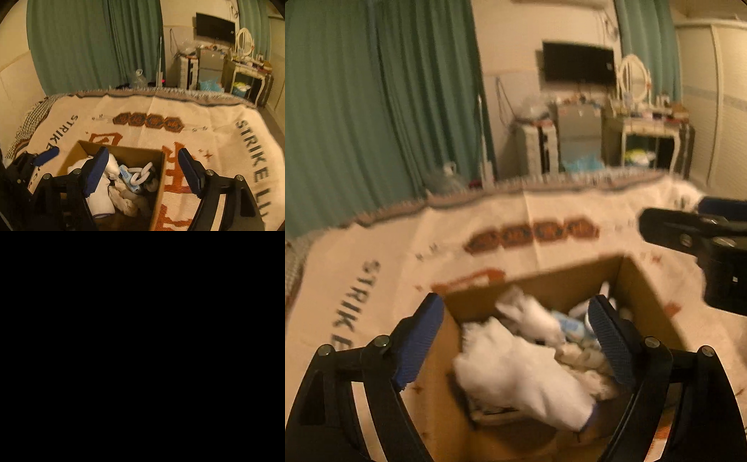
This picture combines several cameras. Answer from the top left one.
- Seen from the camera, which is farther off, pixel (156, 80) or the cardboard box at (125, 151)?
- pixel (156, 80)
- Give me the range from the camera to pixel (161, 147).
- 32.6 cm
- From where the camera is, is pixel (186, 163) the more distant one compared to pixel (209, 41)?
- nope
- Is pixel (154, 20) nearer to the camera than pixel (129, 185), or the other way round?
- pixel (129, 185)
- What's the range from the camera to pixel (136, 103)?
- 49.0 cm
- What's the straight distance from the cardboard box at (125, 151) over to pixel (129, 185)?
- 7.4 cm
